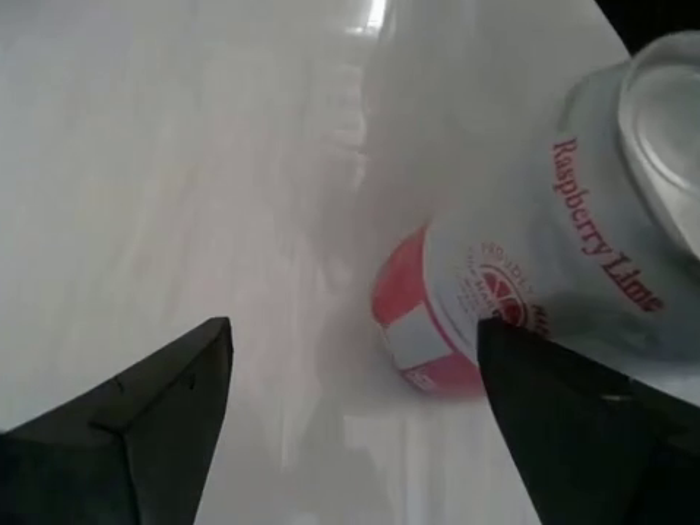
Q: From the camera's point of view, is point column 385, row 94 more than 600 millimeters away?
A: no
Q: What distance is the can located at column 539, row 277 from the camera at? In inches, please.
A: around 3.8 inches
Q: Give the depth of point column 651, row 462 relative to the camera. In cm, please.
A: around 6.6 centimeters
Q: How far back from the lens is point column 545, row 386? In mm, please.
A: around 87 millimeters
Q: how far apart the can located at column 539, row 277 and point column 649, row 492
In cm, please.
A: around 4.1 centimeters
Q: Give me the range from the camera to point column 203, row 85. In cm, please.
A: around 21.1 centimeters
